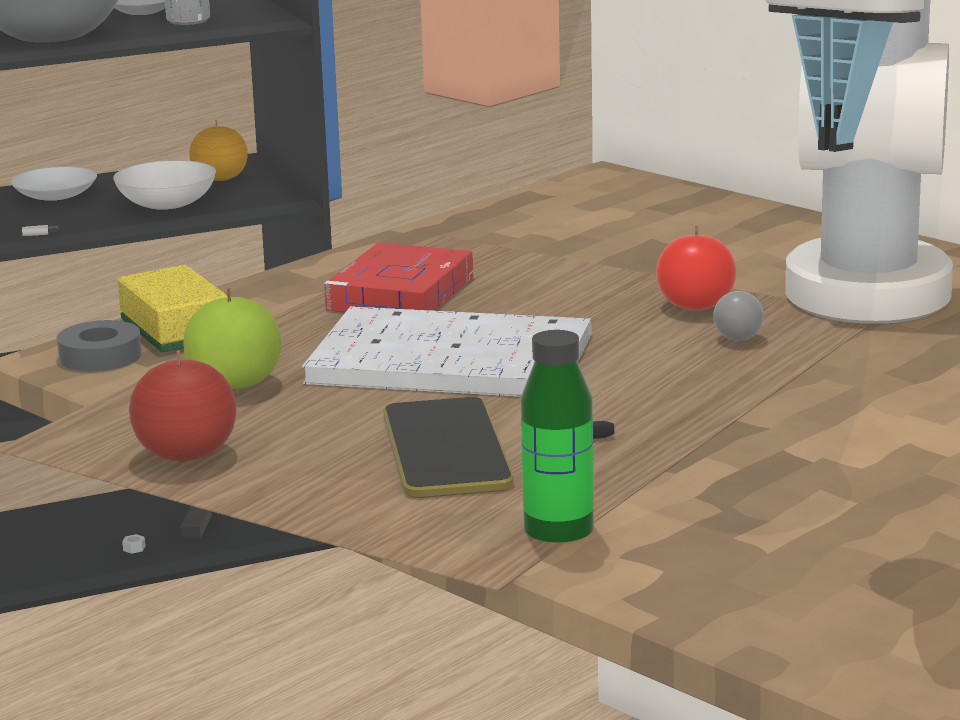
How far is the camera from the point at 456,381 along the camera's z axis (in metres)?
1.701

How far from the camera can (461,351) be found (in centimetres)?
174.4

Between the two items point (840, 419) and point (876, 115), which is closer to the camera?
point (840, 419)

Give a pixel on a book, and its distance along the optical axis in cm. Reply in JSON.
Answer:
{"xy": [433, 350], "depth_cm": 174.8}

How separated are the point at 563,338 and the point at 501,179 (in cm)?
304.0

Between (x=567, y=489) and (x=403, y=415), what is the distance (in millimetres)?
233

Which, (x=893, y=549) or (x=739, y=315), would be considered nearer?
(x=893, y=549)

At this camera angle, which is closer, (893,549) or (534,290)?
(893,549)

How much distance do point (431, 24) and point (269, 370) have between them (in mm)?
3402

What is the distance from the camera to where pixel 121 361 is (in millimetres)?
1775

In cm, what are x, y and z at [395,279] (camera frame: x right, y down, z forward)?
(-7.1, -6.7, 187.6)

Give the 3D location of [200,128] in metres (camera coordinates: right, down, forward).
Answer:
(-0.608, -0.503, 4.876)

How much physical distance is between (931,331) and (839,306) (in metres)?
0.076

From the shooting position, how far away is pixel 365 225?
419.3 cm

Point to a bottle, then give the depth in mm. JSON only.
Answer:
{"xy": [557, 442], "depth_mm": 1430}

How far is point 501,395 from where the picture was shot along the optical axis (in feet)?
5.562

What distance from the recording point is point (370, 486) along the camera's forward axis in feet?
5.074

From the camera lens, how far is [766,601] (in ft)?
4.503

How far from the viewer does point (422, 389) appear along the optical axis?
1709mm
